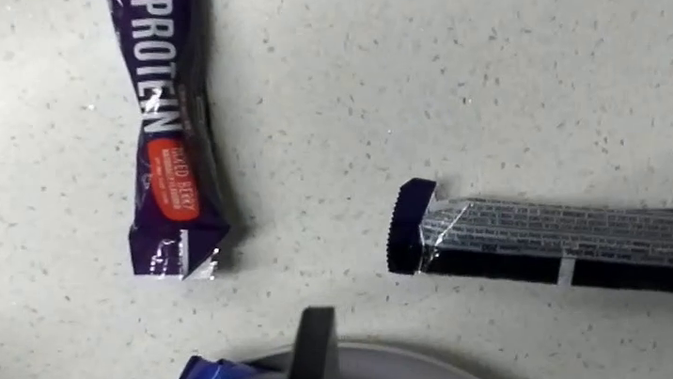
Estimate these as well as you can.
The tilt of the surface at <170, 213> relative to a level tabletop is 10 degrees.
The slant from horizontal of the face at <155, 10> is 17 degrees.
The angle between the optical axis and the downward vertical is 11 degrees.
